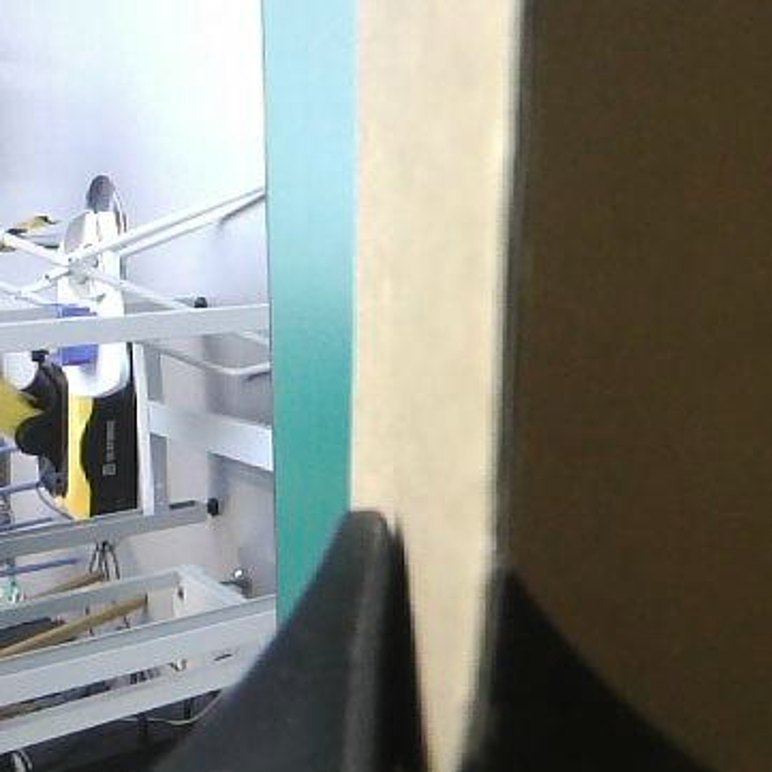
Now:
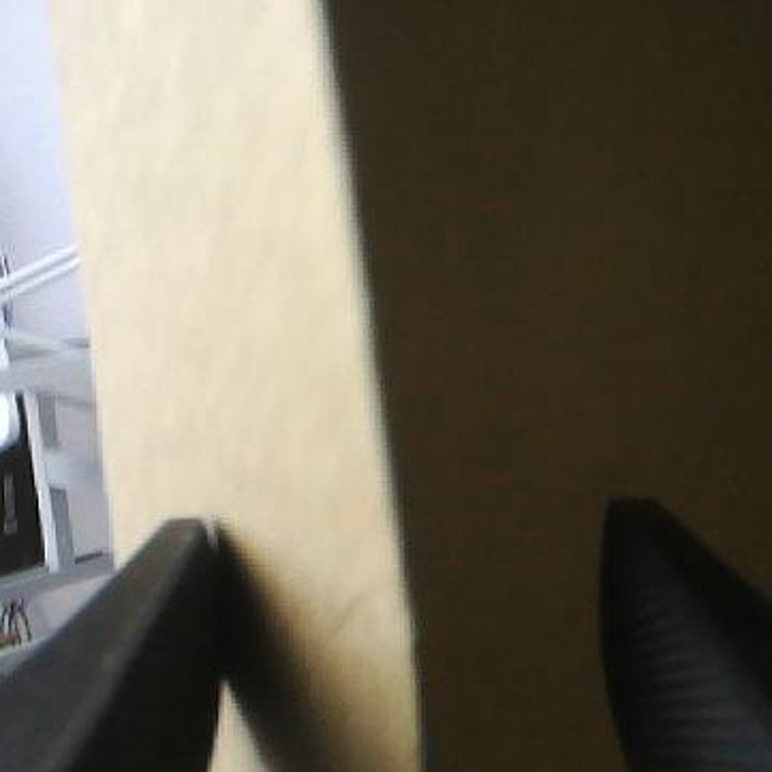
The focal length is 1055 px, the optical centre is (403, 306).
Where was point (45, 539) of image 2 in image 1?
[142, 484]
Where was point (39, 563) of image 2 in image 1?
[133, 506]
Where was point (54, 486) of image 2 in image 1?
[155, 434]
